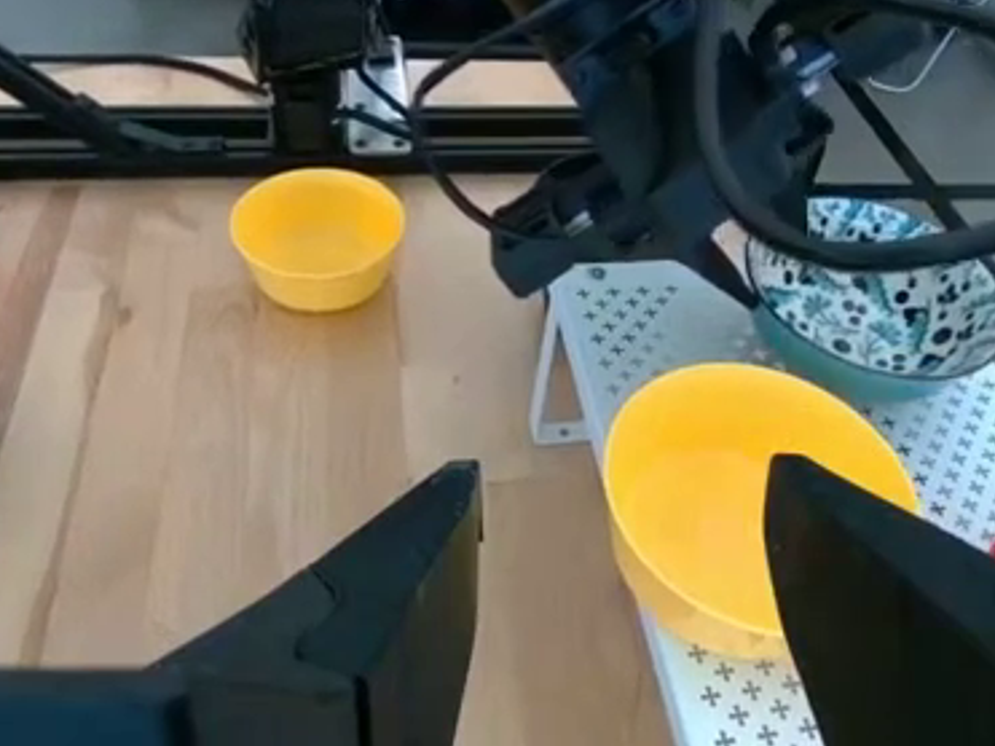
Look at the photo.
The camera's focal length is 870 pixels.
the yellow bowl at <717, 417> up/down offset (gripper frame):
down 0.103 m
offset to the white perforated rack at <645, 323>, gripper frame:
right 0.045 m, down 0.089 m and forward 0.319 m
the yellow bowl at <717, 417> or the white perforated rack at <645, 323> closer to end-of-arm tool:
the yellow bowl
